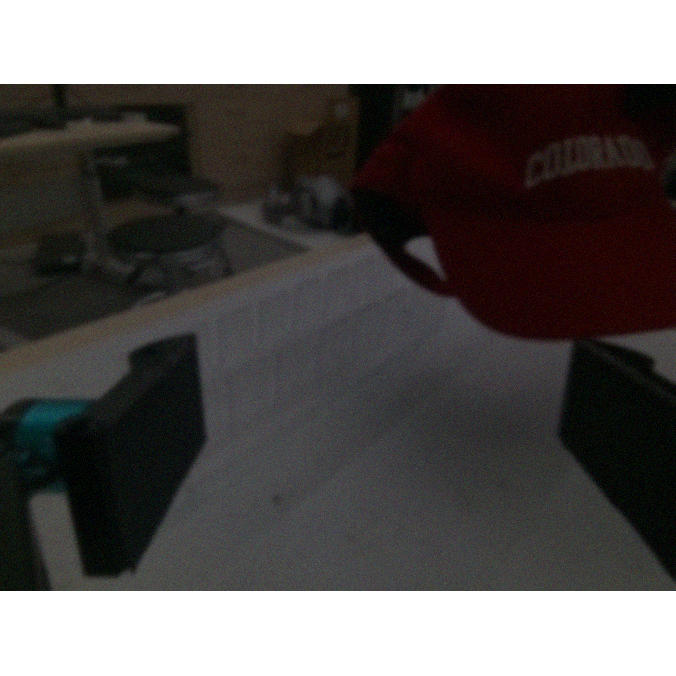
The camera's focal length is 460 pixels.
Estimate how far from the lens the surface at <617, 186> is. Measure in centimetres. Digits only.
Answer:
25.3
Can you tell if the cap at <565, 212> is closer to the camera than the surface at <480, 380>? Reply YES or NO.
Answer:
YES
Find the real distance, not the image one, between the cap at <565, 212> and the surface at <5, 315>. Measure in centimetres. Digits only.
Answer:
201.1
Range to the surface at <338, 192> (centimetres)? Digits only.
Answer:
258.2
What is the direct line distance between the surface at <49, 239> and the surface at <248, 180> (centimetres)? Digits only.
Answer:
132.6
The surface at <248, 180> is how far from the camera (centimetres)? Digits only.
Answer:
311.4
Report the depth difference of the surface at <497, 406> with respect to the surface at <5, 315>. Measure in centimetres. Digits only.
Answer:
-134.5
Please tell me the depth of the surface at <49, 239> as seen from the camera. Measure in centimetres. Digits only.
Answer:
225.0
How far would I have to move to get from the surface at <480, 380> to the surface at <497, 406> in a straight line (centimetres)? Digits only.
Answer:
3.3
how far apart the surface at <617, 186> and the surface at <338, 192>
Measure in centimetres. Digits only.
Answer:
244.6
